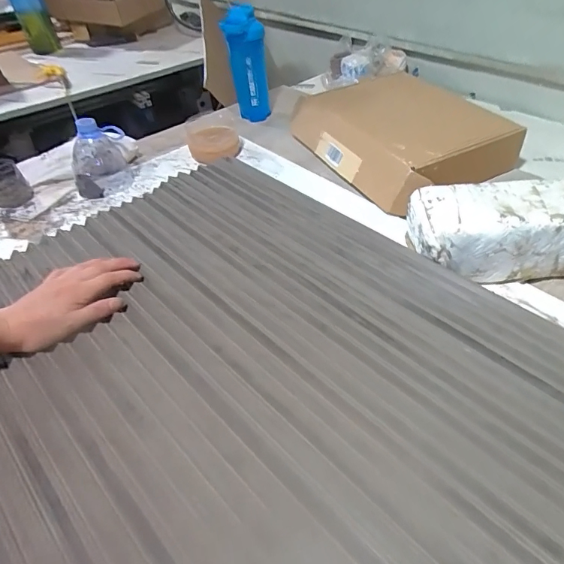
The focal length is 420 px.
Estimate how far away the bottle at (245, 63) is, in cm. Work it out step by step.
Opposite edges: (235, 4), (263, 121)
Real size: about 26.8 cm
Apparent size = sqrt((263 - 235)^2 + (121 - 4)^2) = 120 px
Depth = focal length * real size / apparent size = 420 * 26.8 / 120 = 93.8 cm
